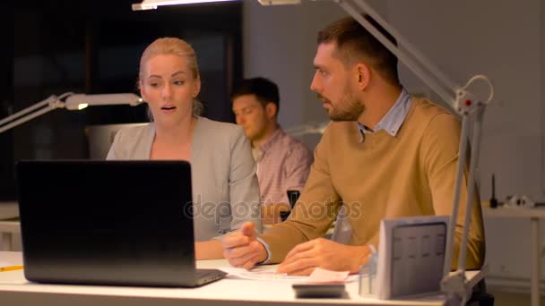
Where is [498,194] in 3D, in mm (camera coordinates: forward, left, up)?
(5902, -1681, -310)

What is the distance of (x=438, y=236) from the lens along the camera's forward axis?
1.76 metres

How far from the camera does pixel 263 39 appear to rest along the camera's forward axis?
673cm

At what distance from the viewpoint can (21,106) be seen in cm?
593

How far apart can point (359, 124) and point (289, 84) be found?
4.04 m

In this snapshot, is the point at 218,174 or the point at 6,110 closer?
the point at 218,174

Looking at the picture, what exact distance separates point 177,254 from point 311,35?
16.1 feet

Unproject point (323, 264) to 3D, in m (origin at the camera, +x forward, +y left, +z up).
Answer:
(1.99, -0.13, -0.28)

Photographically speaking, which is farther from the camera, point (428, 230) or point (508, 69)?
point (508, 69)

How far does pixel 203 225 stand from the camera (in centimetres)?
263

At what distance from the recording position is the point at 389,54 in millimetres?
2500

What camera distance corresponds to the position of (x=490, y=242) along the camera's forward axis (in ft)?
19.6

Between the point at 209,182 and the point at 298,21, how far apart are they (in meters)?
4.08

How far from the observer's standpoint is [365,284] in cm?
170

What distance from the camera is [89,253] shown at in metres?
1.79

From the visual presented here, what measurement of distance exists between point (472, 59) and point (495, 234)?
1.33 m

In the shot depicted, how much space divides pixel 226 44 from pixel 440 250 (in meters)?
5.22

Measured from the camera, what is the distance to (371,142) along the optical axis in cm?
247

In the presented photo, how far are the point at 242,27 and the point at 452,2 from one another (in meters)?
1.82

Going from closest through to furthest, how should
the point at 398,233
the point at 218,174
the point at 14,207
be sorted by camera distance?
the point at 398,233, the point at 218,174, the point at 14,207

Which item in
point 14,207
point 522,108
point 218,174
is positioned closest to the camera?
point 218,174

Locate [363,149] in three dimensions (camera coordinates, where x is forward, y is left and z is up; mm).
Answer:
(2480, -284, 10)

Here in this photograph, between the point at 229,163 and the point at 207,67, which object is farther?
the point at 207,67
